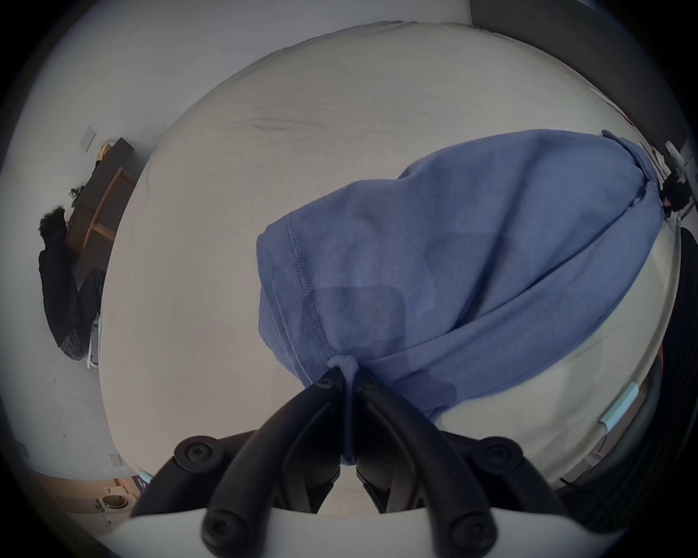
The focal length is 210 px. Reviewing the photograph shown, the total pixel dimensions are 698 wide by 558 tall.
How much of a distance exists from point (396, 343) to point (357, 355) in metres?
0.02

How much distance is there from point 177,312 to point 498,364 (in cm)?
27.4

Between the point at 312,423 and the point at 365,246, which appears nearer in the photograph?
the point at 312,423

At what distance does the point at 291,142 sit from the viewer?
18.7 cm

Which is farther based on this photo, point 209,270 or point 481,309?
point 209,270

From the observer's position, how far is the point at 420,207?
10.2 cm

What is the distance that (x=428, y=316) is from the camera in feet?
0.34

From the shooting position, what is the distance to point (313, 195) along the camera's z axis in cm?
15.5

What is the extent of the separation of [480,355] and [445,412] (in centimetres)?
4.6

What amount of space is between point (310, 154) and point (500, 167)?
161mm

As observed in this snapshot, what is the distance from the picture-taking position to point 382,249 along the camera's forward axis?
105 millimetres

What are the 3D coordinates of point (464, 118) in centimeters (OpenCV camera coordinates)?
(11.7, -16.4, 14.6)

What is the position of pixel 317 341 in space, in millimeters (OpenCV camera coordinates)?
(-17, 34, 109)

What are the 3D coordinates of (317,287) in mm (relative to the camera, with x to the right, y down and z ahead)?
(-17, 4, 109)

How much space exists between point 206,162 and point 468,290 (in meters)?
0.37

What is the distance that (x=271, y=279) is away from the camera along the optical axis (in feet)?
0.37

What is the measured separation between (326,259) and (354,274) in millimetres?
17

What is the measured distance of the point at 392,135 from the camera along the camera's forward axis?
15.6 centimetres

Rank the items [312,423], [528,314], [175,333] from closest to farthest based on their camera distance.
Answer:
[312,423] → [528,314] → [175,333]

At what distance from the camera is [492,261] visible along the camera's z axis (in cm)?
10.0

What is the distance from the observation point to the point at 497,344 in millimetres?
96

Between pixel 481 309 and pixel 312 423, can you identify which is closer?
pixel 312 423

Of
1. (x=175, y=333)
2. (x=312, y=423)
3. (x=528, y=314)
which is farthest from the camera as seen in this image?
(x=175, y=333)
